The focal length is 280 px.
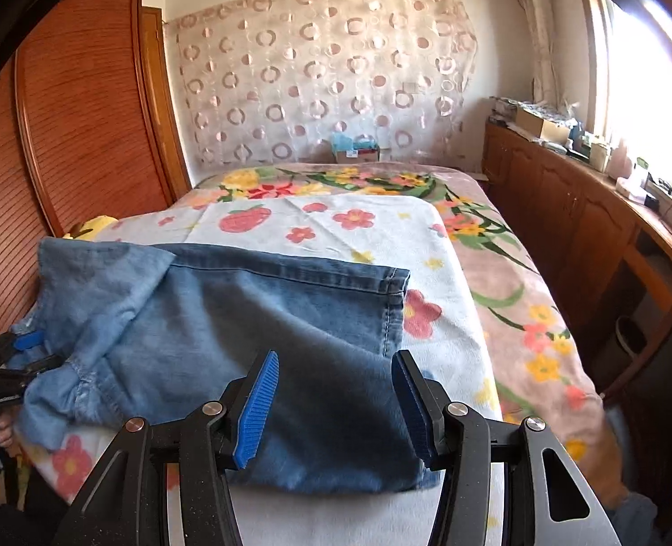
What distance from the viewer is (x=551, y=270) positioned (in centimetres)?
107.4

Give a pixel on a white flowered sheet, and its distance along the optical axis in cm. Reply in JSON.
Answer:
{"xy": [319, 219], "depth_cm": 36.3}

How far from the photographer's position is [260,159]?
6.594 ft

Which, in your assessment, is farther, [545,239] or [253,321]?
[545,239]

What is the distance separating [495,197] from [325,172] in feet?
4.00

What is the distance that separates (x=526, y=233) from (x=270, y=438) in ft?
5.45

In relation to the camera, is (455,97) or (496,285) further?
(455,97)

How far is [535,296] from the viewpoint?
571 millimetres

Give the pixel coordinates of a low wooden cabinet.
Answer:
(574, 205)

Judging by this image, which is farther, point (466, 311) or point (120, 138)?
point (120, 138)

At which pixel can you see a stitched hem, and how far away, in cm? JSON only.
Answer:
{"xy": [391, 304], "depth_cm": 22.8}

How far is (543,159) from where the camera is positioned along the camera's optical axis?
1.06m

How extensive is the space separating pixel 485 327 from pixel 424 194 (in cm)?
70.8

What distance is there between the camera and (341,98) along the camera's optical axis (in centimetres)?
171.0

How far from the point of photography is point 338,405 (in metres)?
0.15

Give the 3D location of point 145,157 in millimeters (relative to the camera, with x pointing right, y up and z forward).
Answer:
(-921, 577, 1027)

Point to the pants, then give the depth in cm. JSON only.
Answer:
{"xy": [230, 339], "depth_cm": 20.2}

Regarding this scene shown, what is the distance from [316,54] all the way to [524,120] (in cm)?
143.7

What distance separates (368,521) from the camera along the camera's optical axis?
10.7cm

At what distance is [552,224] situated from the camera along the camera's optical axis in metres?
1.05

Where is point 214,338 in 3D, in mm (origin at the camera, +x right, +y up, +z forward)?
(-98, -52, 203)

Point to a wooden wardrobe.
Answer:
[87, 116]

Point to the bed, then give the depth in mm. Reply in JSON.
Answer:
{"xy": [529, 321], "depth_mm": 508}
